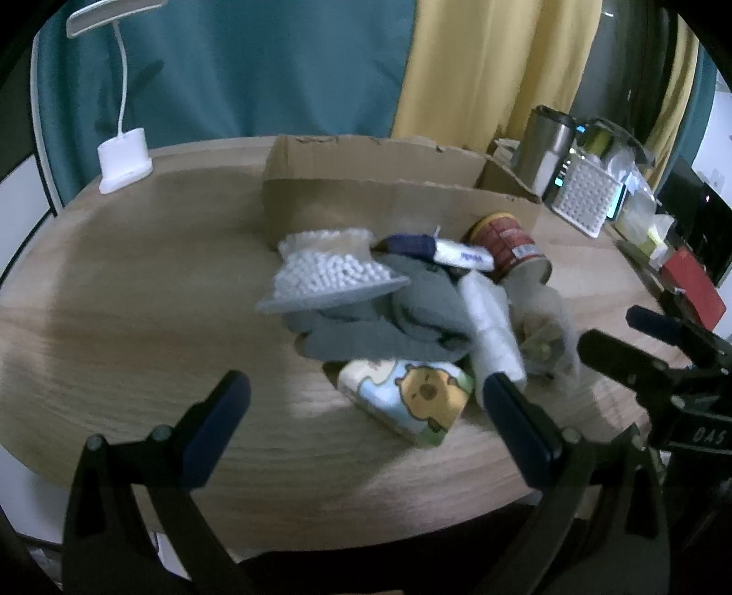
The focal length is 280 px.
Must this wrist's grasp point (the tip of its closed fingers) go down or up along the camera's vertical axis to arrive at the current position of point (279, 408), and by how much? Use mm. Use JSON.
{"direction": "down", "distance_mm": 28}

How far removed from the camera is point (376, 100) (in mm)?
445

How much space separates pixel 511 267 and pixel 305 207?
0.530 ft

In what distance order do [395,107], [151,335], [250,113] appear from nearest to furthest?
[151,335] → [250,113] → [395,107]

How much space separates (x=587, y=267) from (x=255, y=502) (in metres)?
0.425

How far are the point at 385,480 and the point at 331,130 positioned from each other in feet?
1.829

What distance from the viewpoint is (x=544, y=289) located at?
180 mm

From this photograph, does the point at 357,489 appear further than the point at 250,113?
No

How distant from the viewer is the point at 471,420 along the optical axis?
0.150 metres

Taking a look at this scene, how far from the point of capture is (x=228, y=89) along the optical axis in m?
0.363

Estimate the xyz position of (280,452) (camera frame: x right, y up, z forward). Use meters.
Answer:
(-0.044, -0.082, 0.126)

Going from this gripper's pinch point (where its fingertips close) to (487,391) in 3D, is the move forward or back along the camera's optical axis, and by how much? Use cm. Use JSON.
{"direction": "back", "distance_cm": 3.0}

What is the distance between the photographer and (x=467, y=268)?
7.03 inches

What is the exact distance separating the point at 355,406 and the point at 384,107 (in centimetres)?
52.8

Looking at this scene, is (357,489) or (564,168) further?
(564,168)

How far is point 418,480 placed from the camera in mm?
124

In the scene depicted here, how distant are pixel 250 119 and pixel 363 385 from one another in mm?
525

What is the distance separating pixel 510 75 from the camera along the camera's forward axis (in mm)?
415

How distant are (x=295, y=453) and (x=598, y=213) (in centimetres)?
49.8

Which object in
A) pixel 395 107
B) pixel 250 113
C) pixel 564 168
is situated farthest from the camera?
pixel 395 107

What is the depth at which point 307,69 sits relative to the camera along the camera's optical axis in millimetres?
370

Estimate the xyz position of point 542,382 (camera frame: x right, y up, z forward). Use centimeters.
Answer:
(13.3, -6.5, 17.1)

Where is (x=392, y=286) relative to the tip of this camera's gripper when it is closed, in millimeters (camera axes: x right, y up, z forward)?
(16, 39, 24)

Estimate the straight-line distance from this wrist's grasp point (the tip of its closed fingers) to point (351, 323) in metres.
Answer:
0.031

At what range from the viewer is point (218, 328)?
0.171 m

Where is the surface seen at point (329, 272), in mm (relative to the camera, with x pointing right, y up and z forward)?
(-20, 13, 159)

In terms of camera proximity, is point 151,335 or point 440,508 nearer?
point 440,508
